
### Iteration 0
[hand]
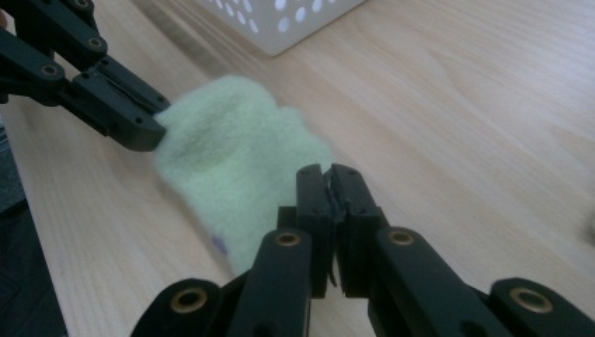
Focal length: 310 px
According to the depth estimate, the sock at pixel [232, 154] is 15 cm from the camera.
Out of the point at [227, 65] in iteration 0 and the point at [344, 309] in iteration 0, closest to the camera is the point at [344, 309] in iteration 0.

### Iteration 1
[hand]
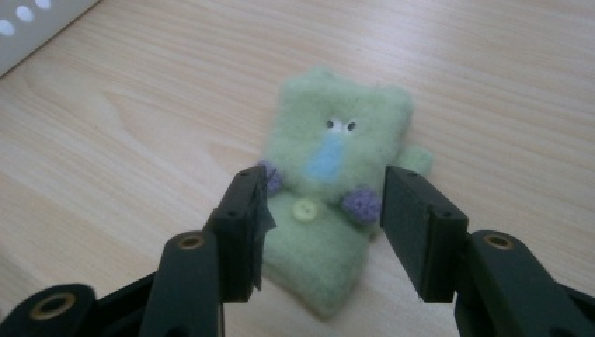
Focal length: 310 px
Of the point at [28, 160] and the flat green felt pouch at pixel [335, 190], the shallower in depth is the flat green felt pouch at pixel [335, 190].
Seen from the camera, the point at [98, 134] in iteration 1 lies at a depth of 18 cm.

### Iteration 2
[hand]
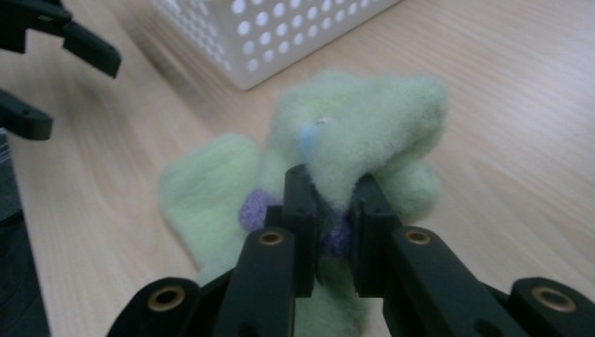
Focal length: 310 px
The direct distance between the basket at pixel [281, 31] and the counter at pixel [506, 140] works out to 17 cm.
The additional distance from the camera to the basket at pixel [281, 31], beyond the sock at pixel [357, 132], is 14 cm.
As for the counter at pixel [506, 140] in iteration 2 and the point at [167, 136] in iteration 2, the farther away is the point at [167, 136] in iteration 2.

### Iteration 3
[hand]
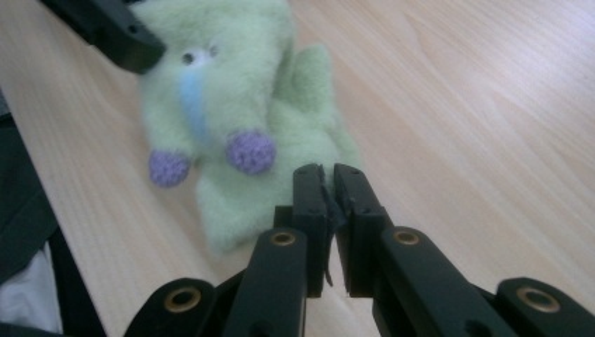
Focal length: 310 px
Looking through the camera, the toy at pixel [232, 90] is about 11 cm away.
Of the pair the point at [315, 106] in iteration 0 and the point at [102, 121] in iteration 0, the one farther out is the point at [315, 106] in iteration 0.
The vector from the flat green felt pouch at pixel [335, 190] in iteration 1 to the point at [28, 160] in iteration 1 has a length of 17 cm.
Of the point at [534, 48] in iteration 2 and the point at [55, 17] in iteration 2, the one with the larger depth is the point at [534, 48] in iteration 2.
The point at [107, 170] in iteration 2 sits 22 cm from the camera.
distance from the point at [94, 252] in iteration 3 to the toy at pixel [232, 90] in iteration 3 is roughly 11 cm
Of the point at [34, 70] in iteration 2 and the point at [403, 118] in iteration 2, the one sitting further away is the point at [34, 70] in iteration 2.
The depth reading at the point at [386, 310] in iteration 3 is 7 cm.
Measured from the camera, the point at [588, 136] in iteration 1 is 17 cm away.
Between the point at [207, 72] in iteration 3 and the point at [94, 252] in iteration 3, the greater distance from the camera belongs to the point at [94, 252] in iteration 3.
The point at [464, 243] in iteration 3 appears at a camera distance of 16 cm.
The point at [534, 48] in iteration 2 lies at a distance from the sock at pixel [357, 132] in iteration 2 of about 25 cm.
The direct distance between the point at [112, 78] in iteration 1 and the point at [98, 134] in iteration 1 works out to 5 cm.
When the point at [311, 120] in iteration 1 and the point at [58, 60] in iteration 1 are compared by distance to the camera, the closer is the point at [311, 120] in iteration 1.
